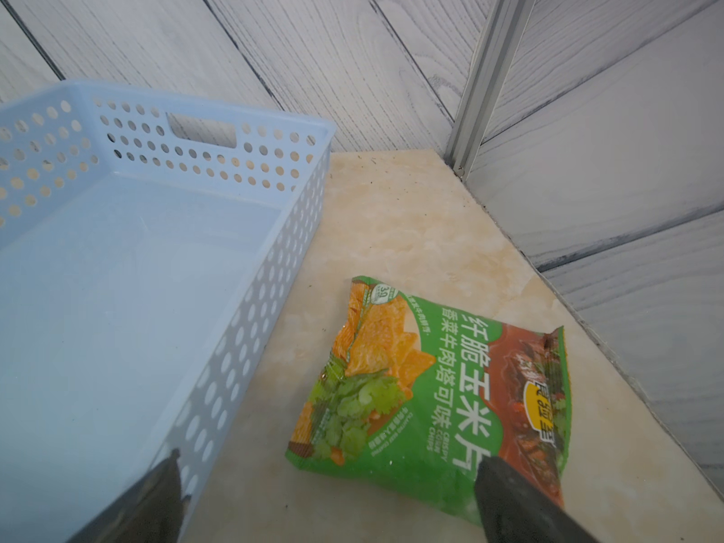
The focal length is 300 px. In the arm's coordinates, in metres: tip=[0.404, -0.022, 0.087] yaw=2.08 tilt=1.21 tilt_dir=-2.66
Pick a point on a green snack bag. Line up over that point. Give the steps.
Green snack bag: at (440, 389)
Going straight down, the gripper lands at: (326, 507)
Offset right in the picture ~ 0.053 m
Offset up in the picture ~ 0.040 m
Picture right, in the arm's axes = (cos(yaw), sin(yaw)) = (cos(2.08), sin(2.08)) = (-0.487, 0.873)
Picture up, in the arm's axes = (-sin(yaw), cos(yaw)) = (-0.873, -0.487)
Move = offset right * picture right + offset up * picture up = 0.053 * (-0.487, 0.873) + 0.040 * (-0.873, -0.487) = (-0.061, 0.027) m
Target = tip + move = (0.404, -0.022) + (-0.061, 0.027) = (0.343, 0.005) m
Length of the move = sqrt((-0.061)**2 + 0.027**2) = 0.067 m
Lined up before the move (within 0.02 m)? 0.067 >= 0.02, so no
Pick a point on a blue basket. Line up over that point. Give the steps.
Blue basket: at (105, 244)
Going straight down, the gripper lands at: (326, 507)
Offset right in the picture ~ -0.181 m
Offset up in the picture ~ 0.163 m
Picture right, in the arm's axes = (cos(yaw), sin(yaw)) = (cos(2.08), sin(2.08)) = (-0.487, 0.873)
Picture up, in the arm's axes = (-sin(yaw), cos(yaw)) = (-0.873, -0.487)
Move = offset right * picture right + offset up * picture up = -0.181 * (-0.487, 0.873) + 0.163 * (-0.873, -0.487) = (-0.054, -0.237) m
Target = tip + move = (0.404, -0.022) + (-0.054, -0.237) = (0.350, -0.259) m
Length of the move = sqrt((-0.054)**2 + (-0.237)**2) = 0.243 m
Lined up before the move (within 0.02 m)? 0.243 >= 0.02, so no
